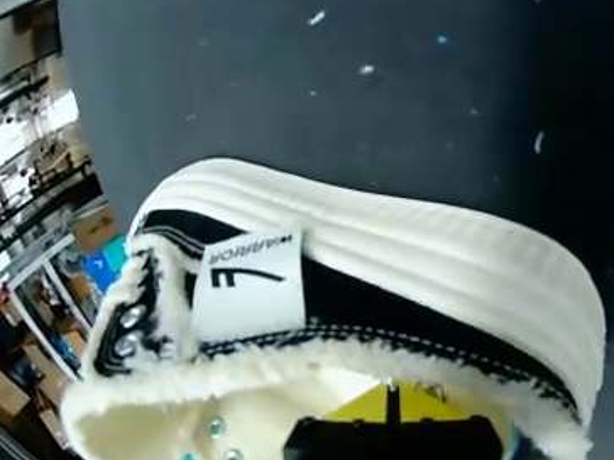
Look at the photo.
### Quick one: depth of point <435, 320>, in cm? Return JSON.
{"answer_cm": 7.2}

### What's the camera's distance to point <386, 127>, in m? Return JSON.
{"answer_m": 0.100}

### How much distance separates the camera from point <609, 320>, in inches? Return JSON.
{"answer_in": 2.9}

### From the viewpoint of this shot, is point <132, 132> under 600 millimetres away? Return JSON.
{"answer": true}

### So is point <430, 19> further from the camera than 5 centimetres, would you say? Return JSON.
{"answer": true}

